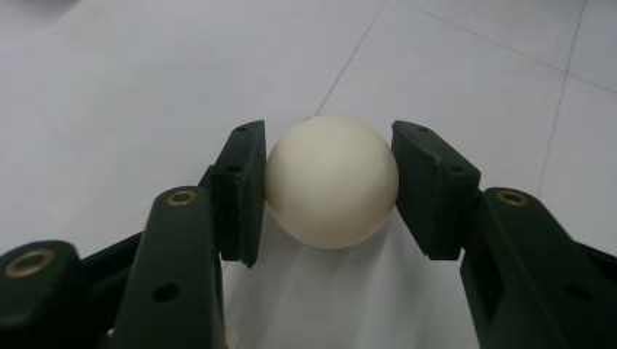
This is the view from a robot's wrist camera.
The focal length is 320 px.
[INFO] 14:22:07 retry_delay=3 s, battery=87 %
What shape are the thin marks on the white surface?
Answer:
Thin straight lines
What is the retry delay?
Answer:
The retry delay is 3 s.
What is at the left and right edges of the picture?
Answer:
Those are the dark jaws of a gripper.
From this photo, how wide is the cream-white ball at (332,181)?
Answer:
about 1.5 inches
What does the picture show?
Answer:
A dark two-fingered gripper has a pale round ball between its fingers, above a white surface with thin lines.
